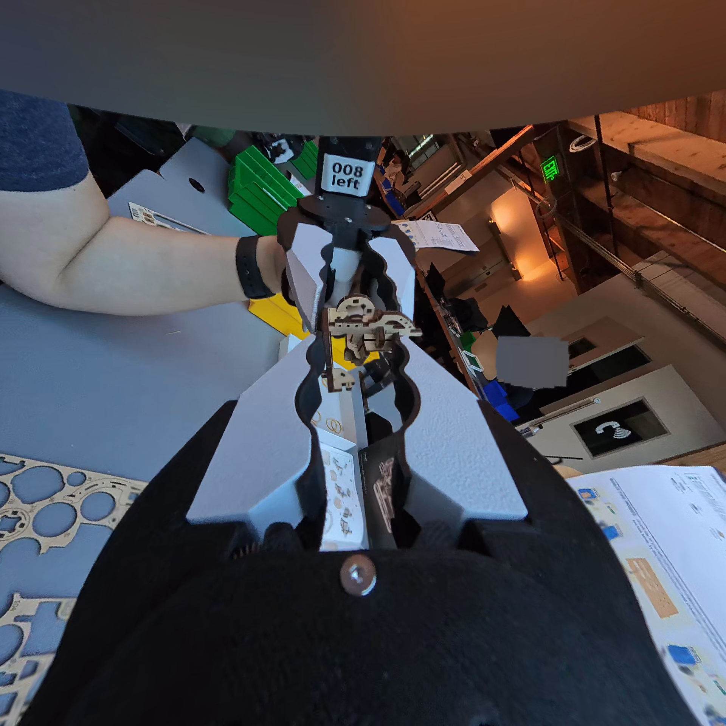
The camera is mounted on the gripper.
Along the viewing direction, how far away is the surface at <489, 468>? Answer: 72 millimetres
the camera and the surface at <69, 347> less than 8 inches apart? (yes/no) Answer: No
